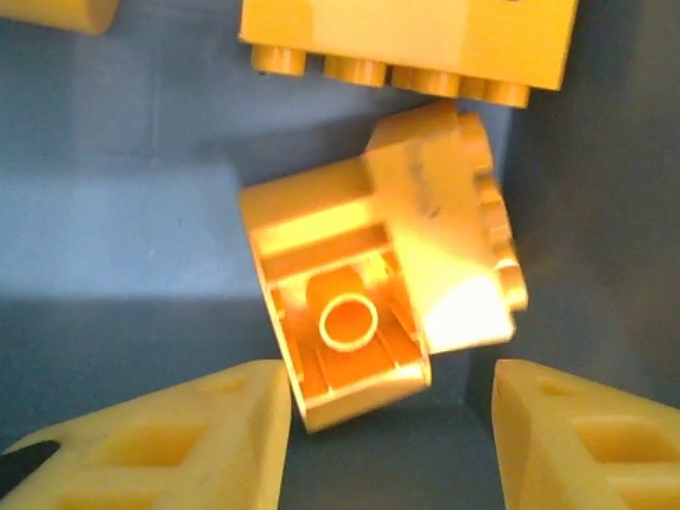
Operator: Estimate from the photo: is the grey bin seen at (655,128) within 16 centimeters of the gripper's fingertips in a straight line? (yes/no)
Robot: Yes.
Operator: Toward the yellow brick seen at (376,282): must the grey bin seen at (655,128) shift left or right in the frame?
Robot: Left.
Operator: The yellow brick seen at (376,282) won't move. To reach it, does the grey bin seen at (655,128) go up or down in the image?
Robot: Down.
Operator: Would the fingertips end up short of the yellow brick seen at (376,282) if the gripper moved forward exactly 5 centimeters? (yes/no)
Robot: No.
